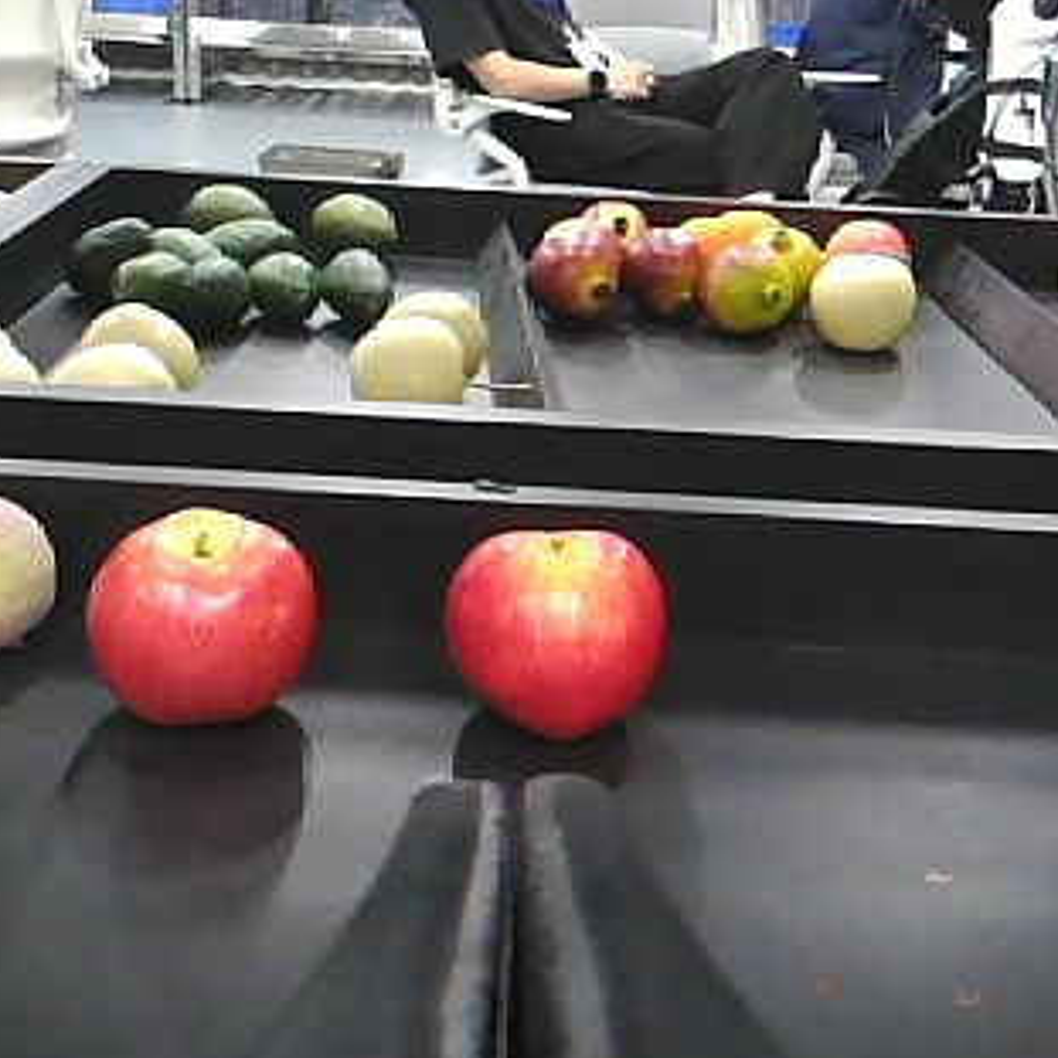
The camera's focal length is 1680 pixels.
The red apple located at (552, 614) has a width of 9.5 centimetres.
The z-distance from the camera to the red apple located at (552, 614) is 71.0 centimetres.
